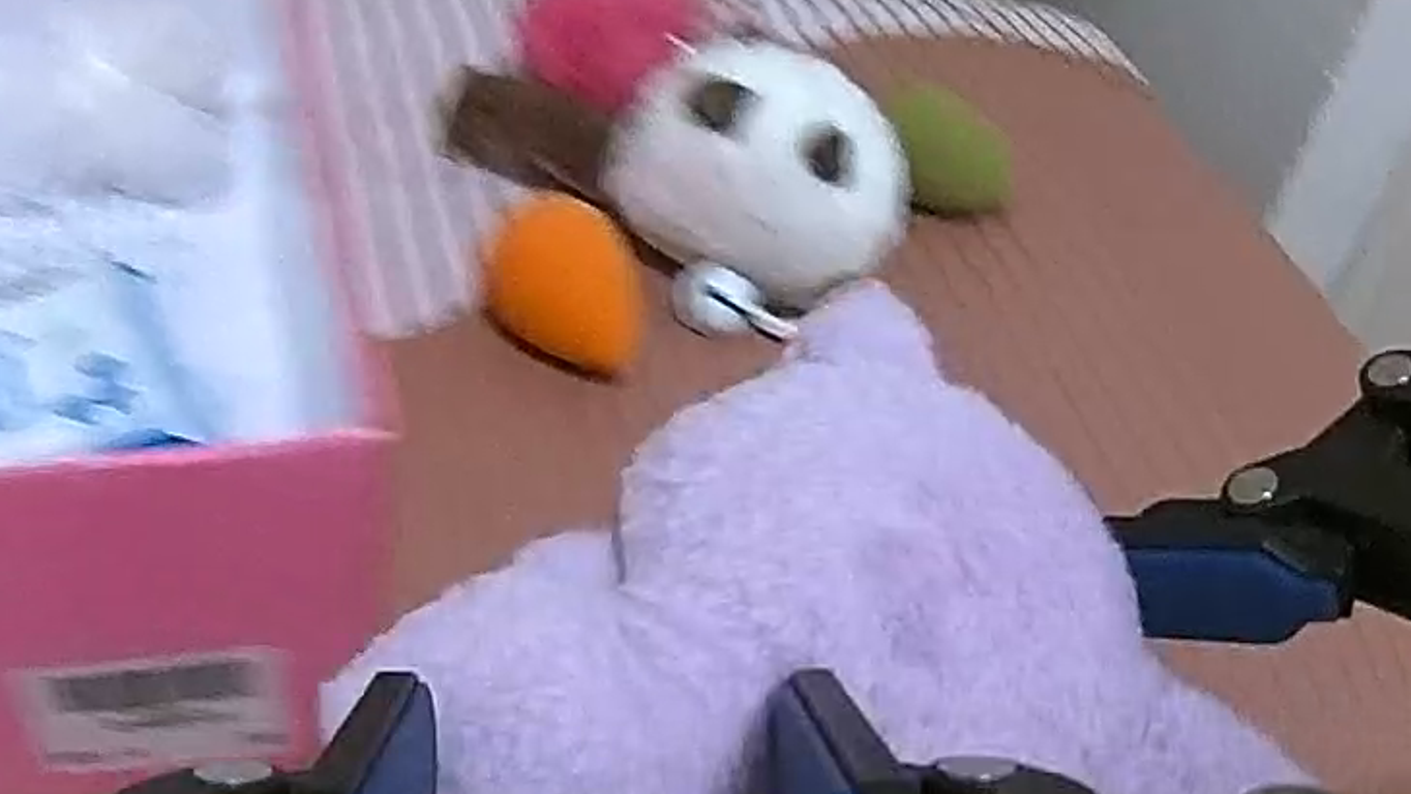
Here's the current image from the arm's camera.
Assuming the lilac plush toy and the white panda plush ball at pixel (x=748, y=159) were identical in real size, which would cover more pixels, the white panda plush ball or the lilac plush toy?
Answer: the lilac plush toy
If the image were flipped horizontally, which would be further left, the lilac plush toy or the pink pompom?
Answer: the lilac plush toy
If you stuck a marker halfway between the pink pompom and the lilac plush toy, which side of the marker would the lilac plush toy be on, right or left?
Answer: right
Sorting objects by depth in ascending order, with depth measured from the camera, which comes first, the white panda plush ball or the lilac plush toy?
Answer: the lilac plush toy
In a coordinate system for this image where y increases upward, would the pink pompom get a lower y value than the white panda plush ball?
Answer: no
